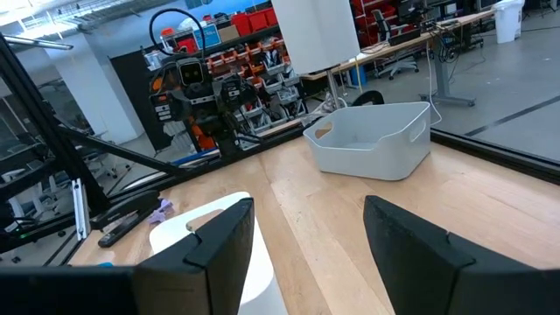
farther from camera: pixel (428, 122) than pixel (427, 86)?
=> no
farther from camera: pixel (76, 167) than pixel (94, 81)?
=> no
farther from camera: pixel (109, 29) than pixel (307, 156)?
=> yes
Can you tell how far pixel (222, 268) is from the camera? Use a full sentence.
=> The picture puts pixel (222, 268) at a depth of 6.7 centimeters.
